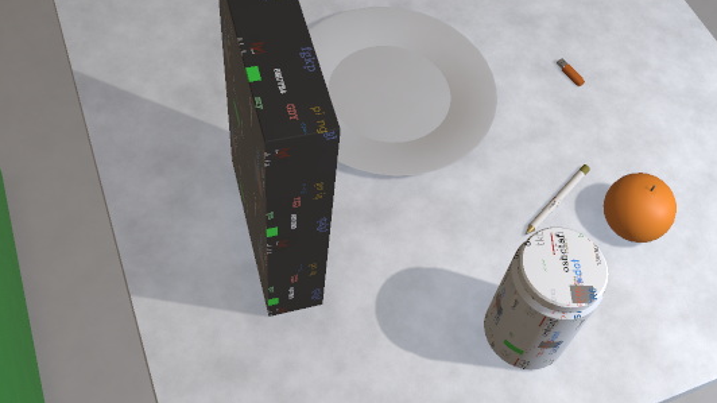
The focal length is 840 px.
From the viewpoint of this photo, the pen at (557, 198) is 37.8 inches away.
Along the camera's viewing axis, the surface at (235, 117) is 31.9 inches out.
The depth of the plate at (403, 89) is 40.7 inches.
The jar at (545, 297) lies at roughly 28.9 inches from the camera.
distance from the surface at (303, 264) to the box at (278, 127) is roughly 8.3 inches
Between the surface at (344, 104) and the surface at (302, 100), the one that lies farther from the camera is the surface at (344, 104).
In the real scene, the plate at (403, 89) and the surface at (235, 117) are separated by 11.4 inches, point to point.
